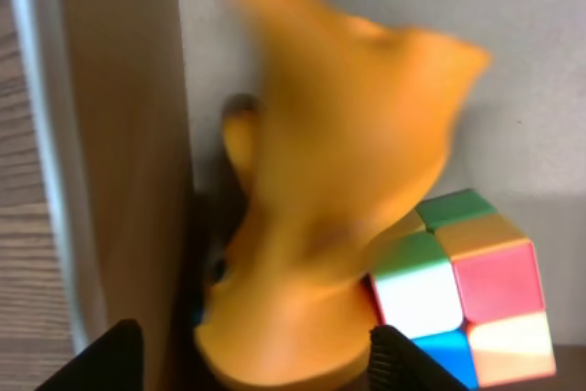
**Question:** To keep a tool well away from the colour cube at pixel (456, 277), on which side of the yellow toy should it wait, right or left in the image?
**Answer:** Left

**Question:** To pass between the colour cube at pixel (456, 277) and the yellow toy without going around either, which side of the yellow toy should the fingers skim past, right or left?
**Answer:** Right

